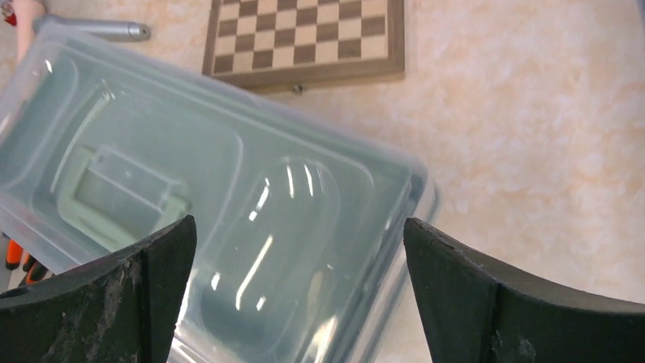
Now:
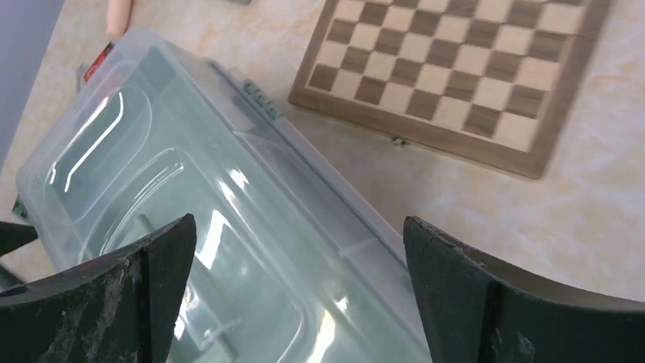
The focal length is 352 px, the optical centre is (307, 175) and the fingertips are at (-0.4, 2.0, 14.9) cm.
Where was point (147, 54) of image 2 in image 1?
[67, 40]
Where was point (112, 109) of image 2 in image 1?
[42, 78]
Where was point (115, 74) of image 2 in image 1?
[42, 54]
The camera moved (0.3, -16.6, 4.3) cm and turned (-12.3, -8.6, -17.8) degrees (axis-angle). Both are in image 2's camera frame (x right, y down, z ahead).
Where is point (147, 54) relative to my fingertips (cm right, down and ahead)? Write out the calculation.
In image 1: (67, 40)
Lens distortion: small
Without the rotation = (67, 40) rotated by (12.3, 8.6, 17.8) degrees = (177, -105)
Disparity in y = -105 − 54 = -159 px
Pixels from centre = -105 − 175 = -280 px
Depth = (focal length × move down − pixels from centre × move ahead) / disparity = (352 × (-16.6) − (-280) × 4.3) / (-159) = (-5843.2 − (-1204)) / (-159) = -4639.2 / (-159) = 29.2 cm
Right of the camera ≈ -13.5 cm
Down from the camera ≈ -10.2 cm
From the fingertips = (right, down, depth) − fingertips = (-13.5, -10.2, 29.2) − (-0.4, 2.0, 14.9) = (-13.1, -12.2, 14.3) cm
If I closed now, would that point be between the fingertips? no
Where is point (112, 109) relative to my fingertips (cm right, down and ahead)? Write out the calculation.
In image 1: (42, 78)
Lens distortion: small
Without the rotation = (42, 78) rotated by (12.3, 8.6, 17.8) degrees = (146, -68)
Disparity in y = -68 − 109 = -177 px
Pixels from centre = -68 − 175 = -243 px
Depth = (focal length × move down − pixels from centre × move ahead) / disparity = (352 × (-16.6) − (-243) × 4.3) / (-177) = (-5843.2 − (-1044.9)) / (-177) = -4798.3 / (-177) = 27.1 cm
Right of the camera ≈ -15.2 cm
Down from the camera ≈ -5.1 cm
From the fingertips = (right, down, depth) − fingertips = (-15.2, -5.1, 27.1) − (-0.4, 2.0, 14.9) = (-14.8, -7.1, 12.2) cm
If I closed now, would that point be between the fingertips? no
